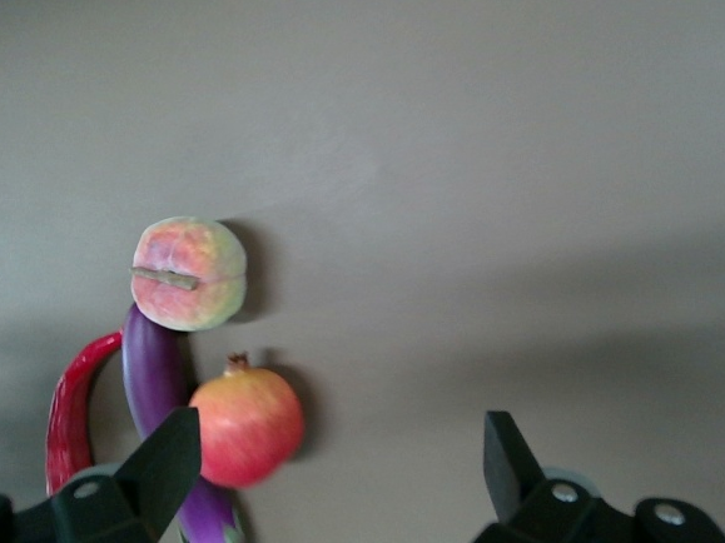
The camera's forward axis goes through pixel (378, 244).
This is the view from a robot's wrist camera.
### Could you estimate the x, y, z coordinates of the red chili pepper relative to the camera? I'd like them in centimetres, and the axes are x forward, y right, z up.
(37.9, -24.6, -15.9)

